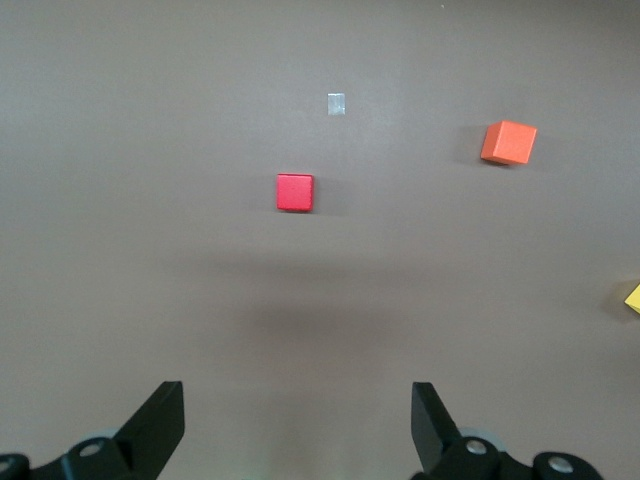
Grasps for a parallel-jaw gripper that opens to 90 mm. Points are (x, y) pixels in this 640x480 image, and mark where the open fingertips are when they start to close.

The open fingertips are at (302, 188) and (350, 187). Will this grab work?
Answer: No

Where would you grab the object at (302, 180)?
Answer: [[272, 191], [319, 192]]

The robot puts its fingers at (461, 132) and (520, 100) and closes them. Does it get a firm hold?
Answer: No

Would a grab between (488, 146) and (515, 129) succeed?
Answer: No

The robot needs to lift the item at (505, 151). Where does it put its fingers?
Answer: [[475, 159], [532, 125]]

